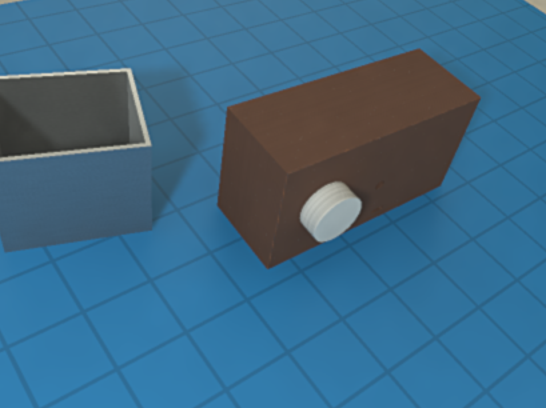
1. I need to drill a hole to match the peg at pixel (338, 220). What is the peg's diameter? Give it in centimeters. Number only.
4
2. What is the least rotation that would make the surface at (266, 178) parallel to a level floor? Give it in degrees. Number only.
90
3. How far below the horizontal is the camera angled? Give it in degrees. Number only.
47
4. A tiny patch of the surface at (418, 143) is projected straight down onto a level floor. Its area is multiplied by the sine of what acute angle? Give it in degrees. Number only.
0
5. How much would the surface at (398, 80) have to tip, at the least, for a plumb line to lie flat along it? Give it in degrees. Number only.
90
